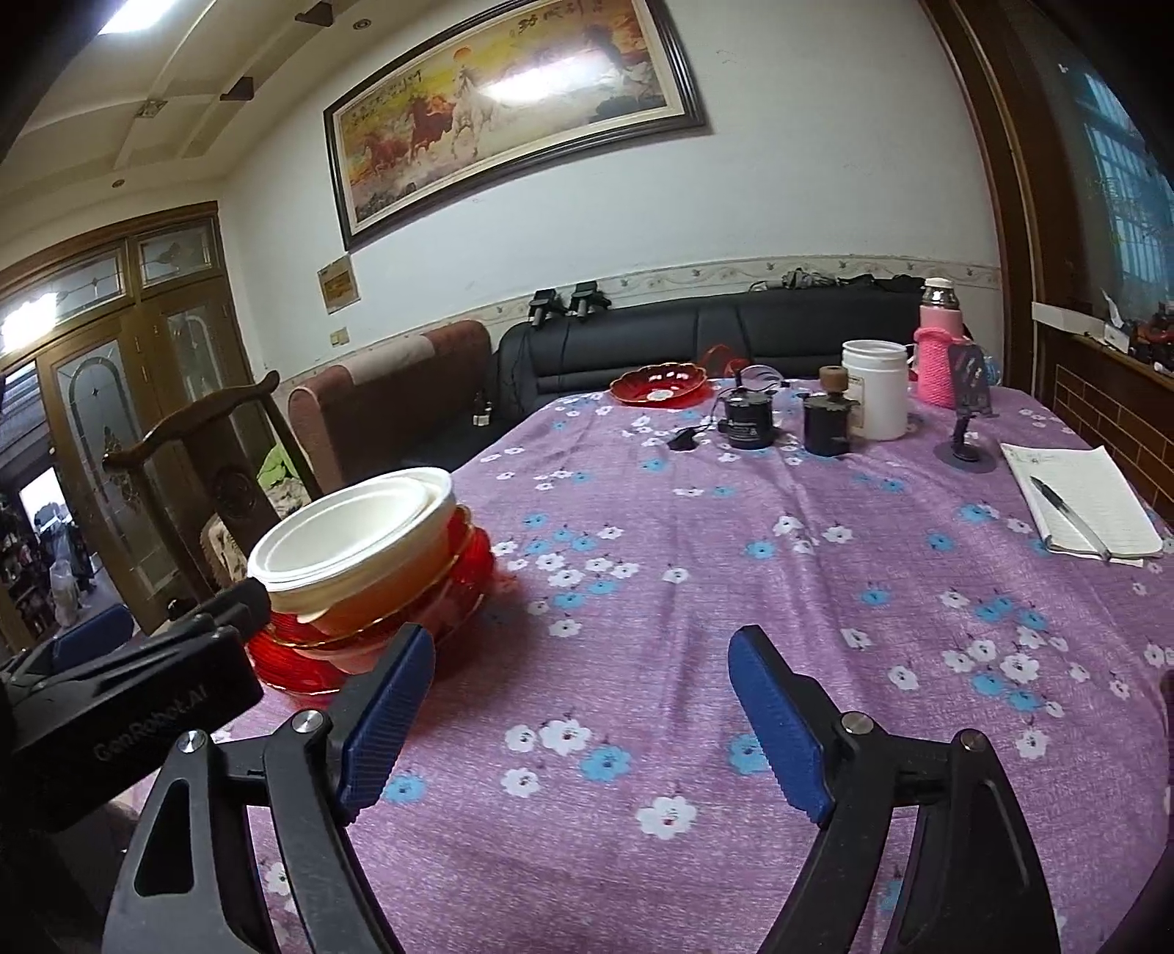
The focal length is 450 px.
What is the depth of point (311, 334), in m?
2.342
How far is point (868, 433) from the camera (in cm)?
44.0
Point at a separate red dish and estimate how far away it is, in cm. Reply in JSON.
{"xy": [650, 385], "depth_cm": 76.0}
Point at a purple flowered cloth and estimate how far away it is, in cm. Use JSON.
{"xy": [580, 793], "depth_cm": 18.3}
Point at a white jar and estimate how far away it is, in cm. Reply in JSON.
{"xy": [878, 365], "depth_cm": 39.9}
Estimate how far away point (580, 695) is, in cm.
24.0
